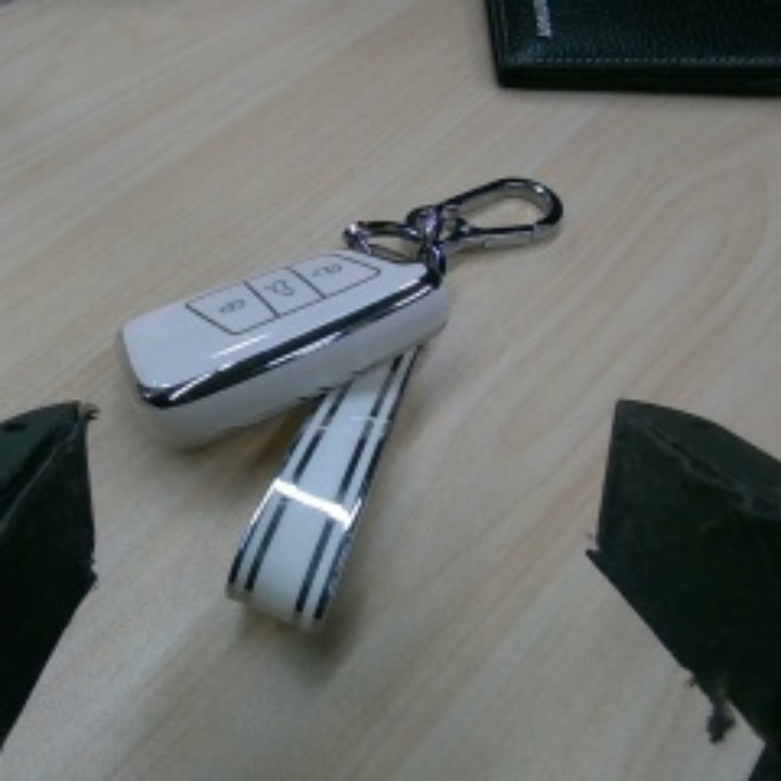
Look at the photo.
the striped white strap @ [301, 535] width - 15 millimeters
length (the key fob @ [242, 349]) - 63 millimeters
the striped white strap @ [301, 535] depth (from camera) - 120 millimeters
the striped white strap @ [301, 535] to the key fob @ [242, 349] dist - 37 millimeters
